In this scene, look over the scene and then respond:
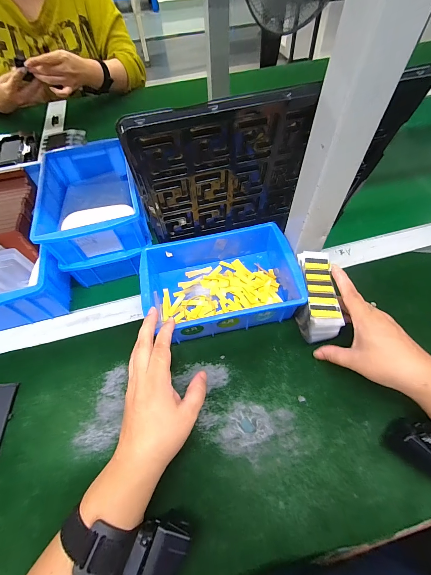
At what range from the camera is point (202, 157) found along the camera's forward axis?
0.268 meters

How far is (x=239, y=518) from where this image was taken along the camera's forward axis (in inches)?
10.38

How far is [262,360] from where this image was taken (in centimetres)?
34.6

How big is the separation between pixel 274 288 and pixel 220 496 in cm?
25.5

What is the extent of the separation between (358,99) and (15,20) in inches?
38.21

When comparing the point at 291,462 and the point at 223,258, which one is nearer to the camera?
the point at 291,462

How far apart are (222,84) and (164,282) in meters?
0.449

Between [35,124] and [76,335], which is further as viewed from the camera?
[35,124]

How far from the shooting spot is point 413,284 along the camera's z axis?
1.276 feet

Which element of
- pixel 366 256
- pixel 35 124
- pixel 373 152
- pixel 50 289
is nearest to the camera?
pixel 373 152

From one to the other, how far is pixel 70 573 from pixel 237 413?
0.621 feet

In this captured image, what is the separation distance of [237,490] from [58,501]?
18.8cm

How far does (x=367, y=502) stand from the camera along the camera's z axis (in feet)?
0.861

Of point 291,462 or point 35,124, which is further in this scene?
point 35,124

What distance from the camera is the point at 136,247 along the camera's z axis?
37.5cm

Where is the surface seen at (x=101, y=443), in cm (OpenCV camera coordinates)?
(-13.1, 17.9, 30.5)

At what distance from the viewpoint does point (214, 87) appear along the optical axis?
55.5 cm

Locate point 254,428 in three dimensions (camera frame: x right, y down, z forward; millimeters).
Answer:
(45, 162, 303)

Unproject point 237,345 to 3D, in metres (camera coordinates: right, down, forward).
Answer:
(0.030, 0.079, 0.361)

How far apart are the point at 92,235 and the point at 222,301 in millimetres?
194

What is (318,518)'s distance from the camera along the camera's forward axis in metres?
0.259

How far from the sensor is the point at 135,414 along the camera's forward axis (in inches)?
9.89

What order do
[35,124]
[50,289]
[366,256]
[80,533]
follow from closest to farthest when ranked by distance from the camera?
1. [80,533]
2. [50,289]
3. [366,256]
4. [35,124]
